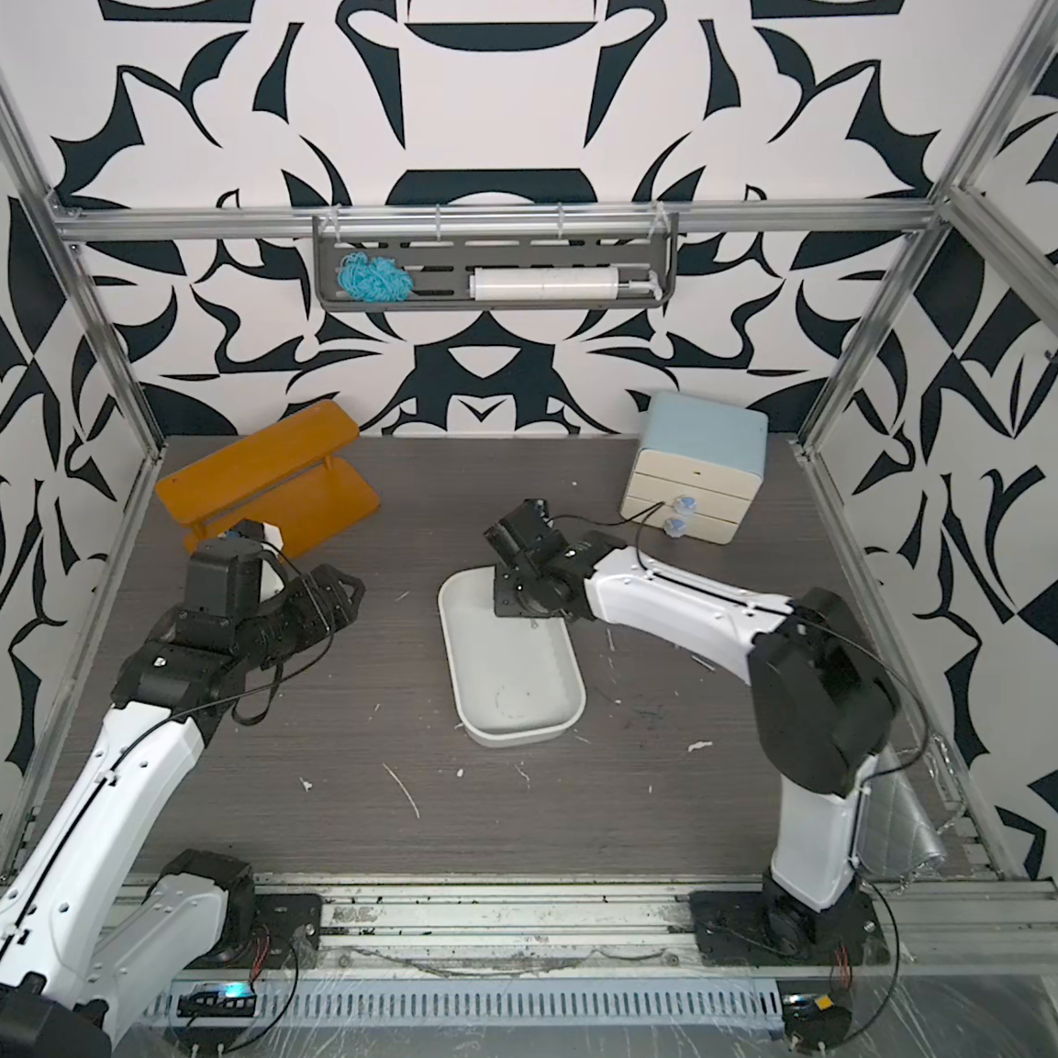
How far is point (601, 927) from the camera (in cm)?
76.3
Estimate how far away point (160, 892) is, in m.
0.613
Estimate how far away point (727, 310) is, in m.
1.073
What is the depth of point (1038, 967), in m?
0.732
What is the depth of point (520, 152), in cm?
89.0
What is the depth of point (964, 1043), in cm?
68.8
